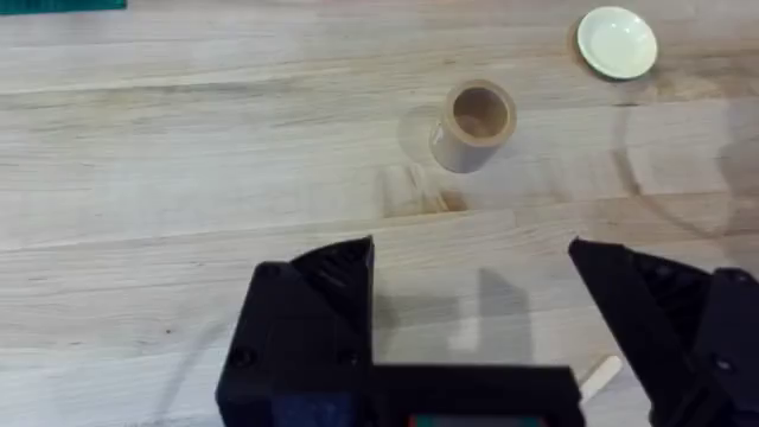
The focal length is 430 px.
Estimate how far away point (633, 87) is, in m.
0.420
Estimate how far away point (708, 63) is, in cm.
43.3
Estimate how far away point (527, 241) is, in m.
0.374
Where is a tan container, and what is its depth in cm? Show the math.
Position in the image: (491, 120)
Endpoints: (452, 169), (494, 85)
Size in the image = √((494 − 452)² + (169 − 85)²) = 94 px
Real size ≈ 7.6 cm
Distance from the camera = focal length × real size ÷ size in the image = 430 × 7.6 ÷ 94 = 34.8 cm
